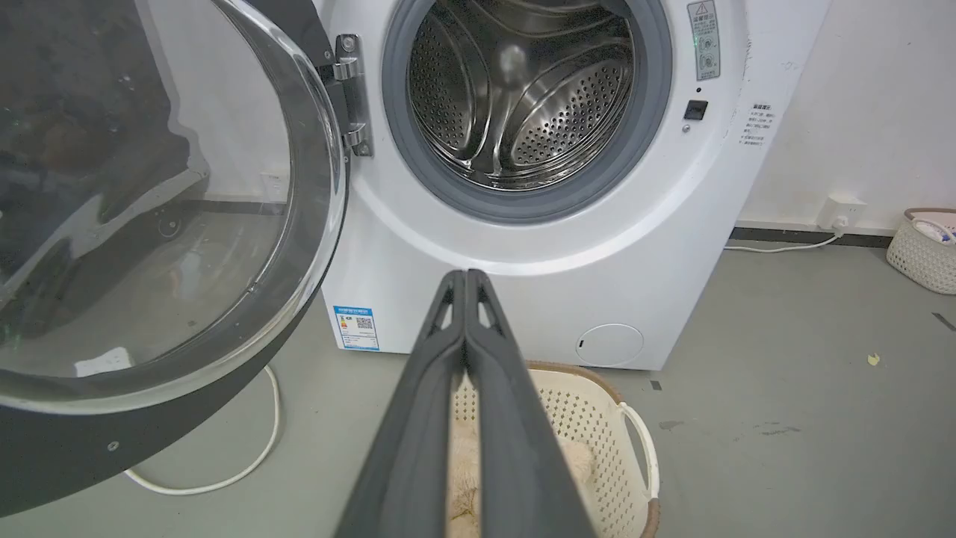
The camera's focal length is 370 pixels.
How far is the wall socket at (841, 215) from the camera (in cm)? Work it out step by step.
Real span ≈ 10.3 cm
Edge pixels: (824, 205), (855, 223)
Span in the image = √((855 − 824)² + (223 − 205)²) = 36 px
Distance = focal length × real span ÷ span in the image = 370 × 10.3 ÷ 36 = 105.9 cm
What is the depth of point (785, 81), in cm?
38.5
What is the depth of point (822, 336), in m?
0.785
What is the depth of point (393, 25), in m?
0.404
